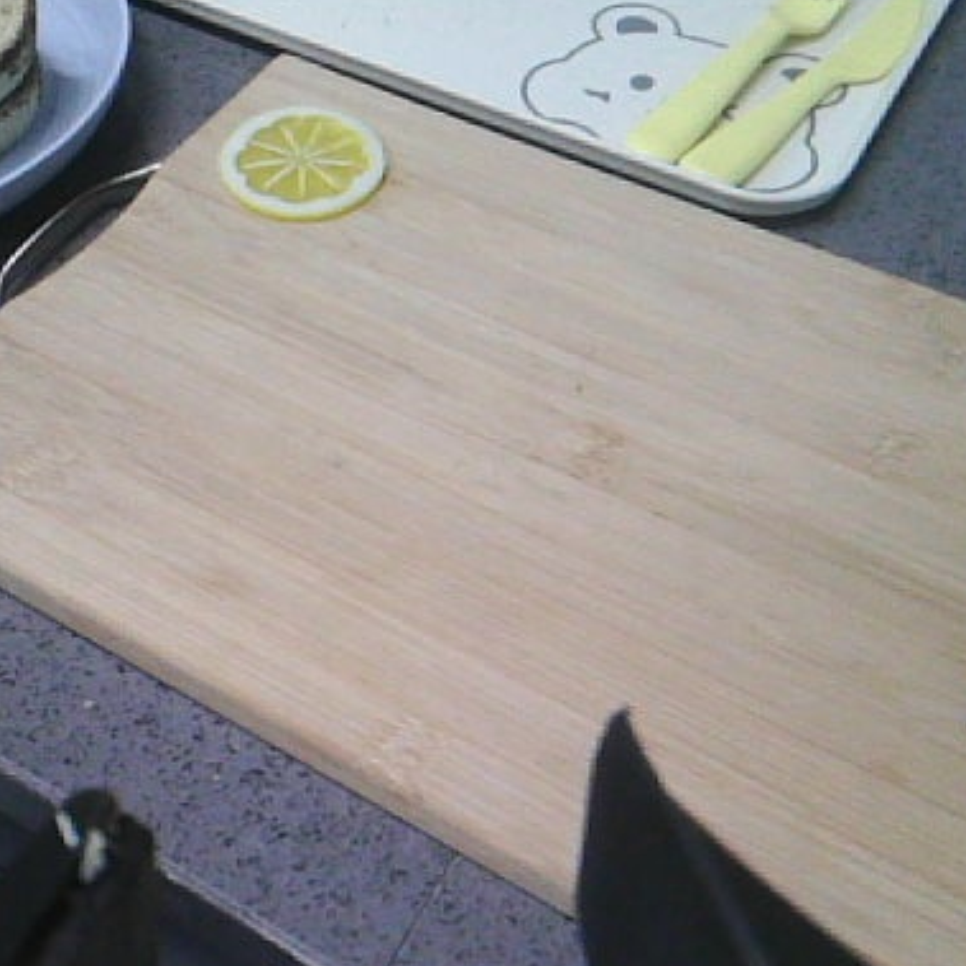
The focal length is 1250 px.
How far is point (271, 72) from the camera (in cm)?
47.0
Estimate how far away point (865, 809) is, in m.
0.297
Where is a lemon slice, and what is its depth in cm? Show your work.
Location: (299, 164)
Edges: (220, 164), (386, 164)
Apparent size = 386 - 220 = 166 px
Real size ≈ 5.7 cm
Depth = focal length · real size / apparent size = 1250 · 5.7 / 166 = 42.9 cm
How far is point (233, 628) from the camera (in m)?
0.328
